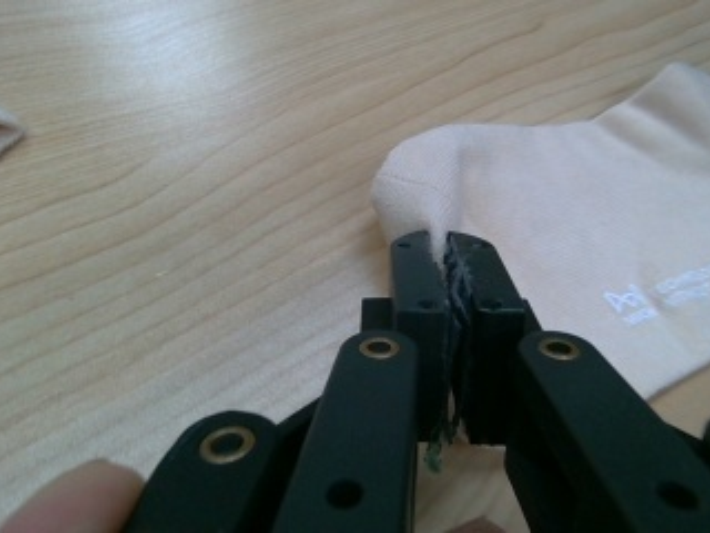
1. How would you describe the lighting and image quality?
Adequately lit, slightly soft, with glare at upper left
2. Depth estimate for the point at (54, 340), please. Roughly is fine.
4 inches
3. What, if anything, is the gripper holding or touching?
The gripper is grasping the edge of a pale, cream-pink piece of fabric that resembles a sock.
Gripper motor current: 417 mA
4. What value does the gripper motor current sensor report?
The gripper motor current sensor reports 417 mA.
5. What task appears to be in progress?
Grasping or manipulating a fabric item
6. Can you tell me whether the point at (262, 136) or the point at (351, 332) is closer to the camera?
The point at (351, 332)
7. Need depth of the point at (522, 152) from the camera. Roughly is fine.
5 inches
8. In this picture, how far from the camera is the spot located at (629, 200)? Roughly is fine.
5 inches
